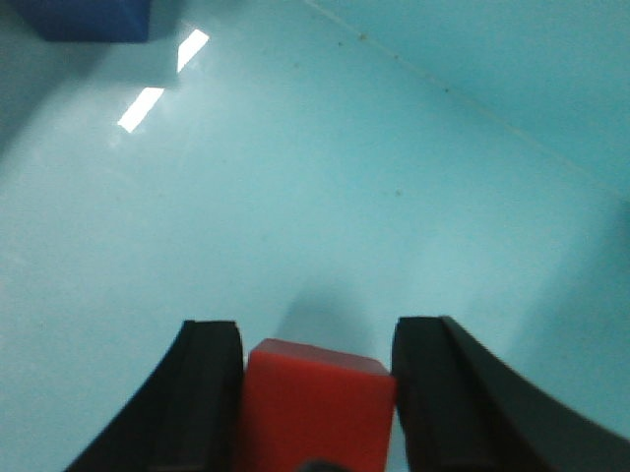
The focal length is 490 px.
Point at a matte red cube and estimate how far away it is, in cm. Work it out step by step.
Position in the image: (316, 402)
Edges: (242, 403), (391, 422)
Size in the image = √((391 − 242)² + (422 − 403)²) = 150 px
Real size ≈ 3.1 cm
Distance from the camera = focal length × real size ÷ size in the image = 490 × 3.1 ÷ 150 = 10.1 cm
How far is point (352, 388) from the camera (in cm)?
10.0
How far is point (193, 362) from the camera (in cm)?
9.4
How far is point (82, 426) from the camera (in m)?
0.15
